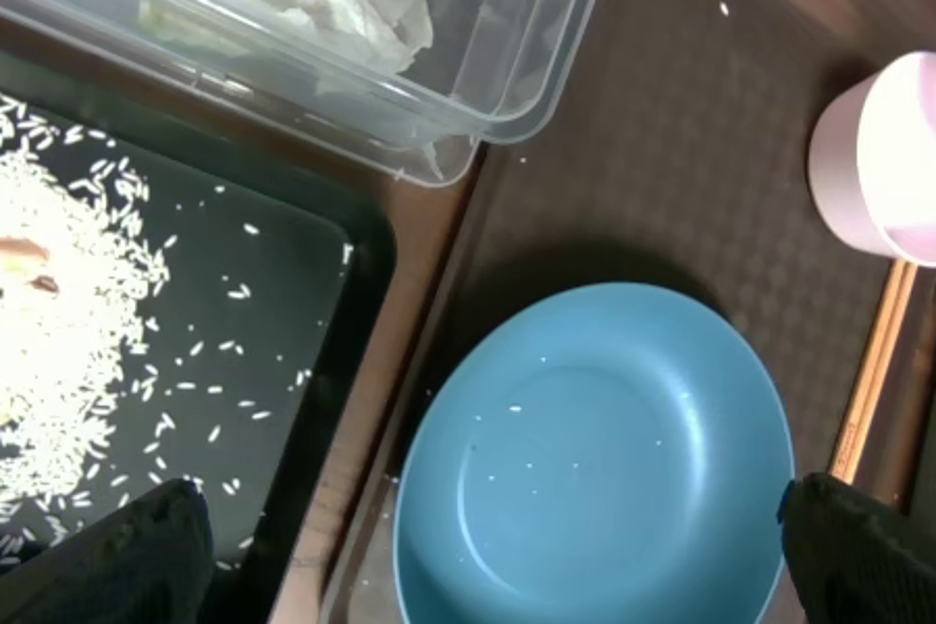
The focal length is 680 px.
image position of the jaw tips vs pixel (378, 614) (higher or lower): Higher.
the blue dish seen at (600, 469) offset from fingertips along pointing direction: 19.1 cm.
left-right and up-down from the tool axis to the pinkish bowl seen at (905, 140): 25.3 cm to the right; 3.4 cm down.
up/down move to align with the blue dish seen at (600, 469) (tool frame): 16.4 cm down.
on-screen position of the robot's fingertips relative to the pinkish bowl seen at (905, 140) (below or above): Below.
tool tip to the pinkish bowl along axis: 33.5 cm.
